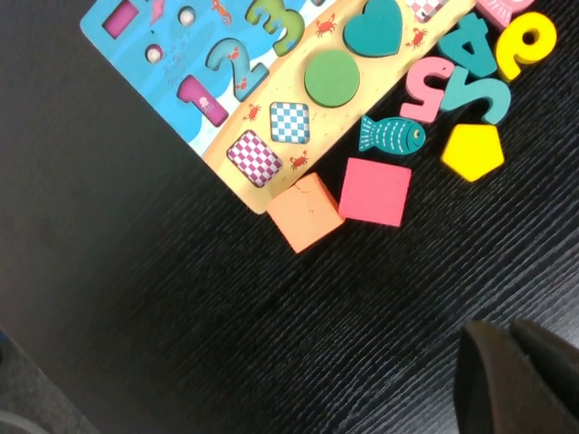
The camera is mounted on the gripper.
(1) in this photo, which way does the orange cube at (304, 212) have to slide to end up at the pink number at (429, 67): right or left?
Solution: right
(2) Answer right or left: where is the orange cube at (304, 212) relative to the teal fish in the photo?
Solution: left
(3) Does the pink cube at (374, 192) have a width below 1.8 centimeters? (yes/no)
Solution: No.
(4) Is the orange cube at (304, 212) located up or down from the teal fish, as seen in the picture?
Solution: down
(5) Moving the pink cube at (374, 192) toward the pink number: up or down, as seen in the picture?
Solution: up
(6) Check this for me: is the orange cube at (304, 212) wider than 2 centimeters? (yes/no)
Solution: Yes.
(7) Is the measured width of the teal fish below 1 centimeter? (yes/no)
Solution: No.
